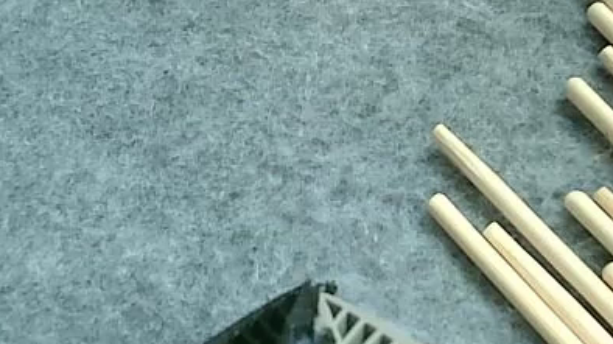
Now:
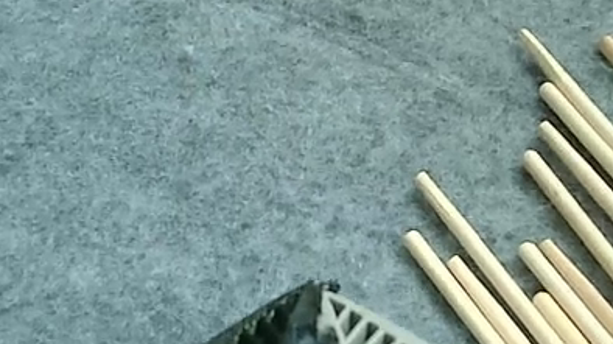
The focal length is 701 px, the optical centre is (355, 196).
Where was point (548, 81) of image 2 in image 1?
[597, 1]
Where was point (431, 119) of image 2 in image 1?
[455, 55]
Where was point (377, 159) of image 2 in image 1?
[391, 108]
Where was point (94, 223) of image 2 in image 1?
[55, 200]
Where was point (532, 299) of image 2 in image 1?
[598, 271]
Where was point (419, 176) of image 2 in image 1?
[437, 130]
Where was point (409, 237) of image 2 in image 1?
[434, 202]
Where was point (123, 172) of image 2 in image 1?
[88, 137]
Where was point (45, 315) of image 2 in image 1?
out of view
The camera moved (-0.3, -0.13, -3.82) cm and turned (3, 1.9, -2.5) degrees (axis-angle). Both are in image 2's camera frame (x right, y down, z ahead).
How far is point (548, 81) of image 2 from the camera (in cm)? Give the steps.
Match in image 1: (597, 1)
Lens distortion: small
Corrected for the turn = (597, 1) rotated by (-3, -1.9, 2.5) degrees = (576, 52)
Parallax in y = 52 - 81 = -29 px
Pixels from centre = 52 - 196 = -144 px
Depth = (focal length × move down - pixels from centre × move ahead) / parallax = (701 × (-0.13) - (-144) × (-3.82)) / (-29) = (-91.13 - 550.08) / (-29) = -641.21 / (-29) = 22.1 cm
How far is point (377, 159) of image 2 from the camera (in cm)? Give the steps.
Match in image 1: (391, 108)
Lens distortion: small
Corrected for the turn = (391, 108) rotated by (-3, -1.9, 2.5) degrees = (371, 146)
Parallax in y = 146 - 159 = -13 px
Pixels from centre = 146 - 196 = -50 px
Depth = (focal length × move down - pixels from centre × move ahead) / parallax = (701 × (-0.13) - (-50) × (-3.82)) / (-13) = (-91.13 - 191) / (-13) = -282.13 / (-13) = 21.7 cm
